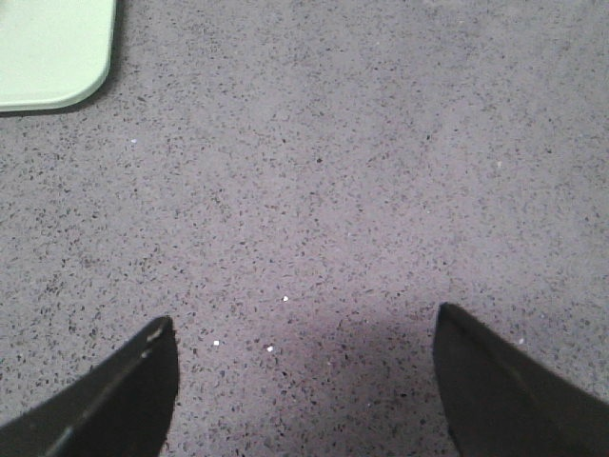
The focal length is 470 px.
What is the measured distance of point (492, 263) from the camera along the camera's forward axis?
0.266 metres

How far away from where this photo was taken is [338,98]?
316mm

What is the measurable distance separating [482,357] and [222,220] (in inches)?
7.99

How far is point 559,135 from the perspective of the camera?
30.8 cm

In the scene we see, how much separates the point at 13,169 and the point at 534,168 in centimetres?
31.9

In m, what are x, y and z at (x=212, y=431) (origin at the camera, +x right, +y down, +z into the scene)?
(-0.042, 0.101, 0.223)

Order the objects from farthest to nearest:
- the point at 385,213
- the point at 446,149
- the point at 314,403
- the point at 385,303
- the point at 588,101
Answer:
the point at 588,101
the point at 446,149
the point at 385,213
the point at 385,303
the point at 314,403

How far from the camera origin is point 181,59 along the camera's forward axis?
12.89 inches

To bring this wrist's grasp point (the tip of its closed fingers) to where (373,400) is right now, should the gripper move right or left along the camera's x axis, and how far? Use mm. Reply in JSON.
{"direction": "right", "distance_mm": 32}

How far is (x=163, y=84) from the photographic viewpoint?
0.317m

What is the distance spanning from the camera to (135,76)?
1.046 feet

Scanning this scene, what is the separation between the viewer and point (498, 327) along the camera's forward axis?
0.820 ft

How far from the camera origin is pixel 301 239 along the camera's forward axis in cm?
26.9

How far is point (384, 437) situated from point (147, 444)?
0.161m

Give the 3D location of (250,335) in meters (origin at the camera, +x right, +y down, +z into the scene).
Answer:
(-0.026, 0.061, 0.244)

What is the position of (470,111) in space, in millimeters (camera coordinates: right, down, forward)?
(113, -70, 314)

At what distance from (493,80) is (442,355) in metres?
0.272

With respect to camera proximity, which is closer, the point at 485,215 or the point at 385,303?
the point at 385,303

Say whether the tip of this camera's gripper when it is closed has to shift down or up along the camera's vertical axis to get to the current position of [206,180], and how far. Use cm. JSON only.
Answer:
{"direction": "up", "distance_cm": 5.4}

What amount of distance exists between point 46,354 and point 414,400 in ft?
0.606

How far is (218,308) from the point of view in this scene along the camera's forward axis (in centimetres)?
24.9

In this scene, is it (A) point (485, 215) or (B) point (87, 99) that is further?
(B) point (87, 99)

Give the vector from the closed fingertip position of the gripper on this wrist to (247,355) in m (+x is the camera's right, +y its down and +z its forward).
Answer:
(-0.030, 0.038, 0.123)

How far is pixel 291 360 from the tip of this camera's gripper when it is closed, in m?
0.129

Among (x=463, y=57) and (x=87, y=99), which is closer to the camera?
(x=87, y=99)

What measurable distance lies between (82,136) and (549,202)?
0.290m

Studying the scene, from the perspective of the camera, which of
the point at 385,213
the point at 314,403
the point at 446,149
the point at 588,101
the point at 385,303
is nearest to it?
the point at 314,403
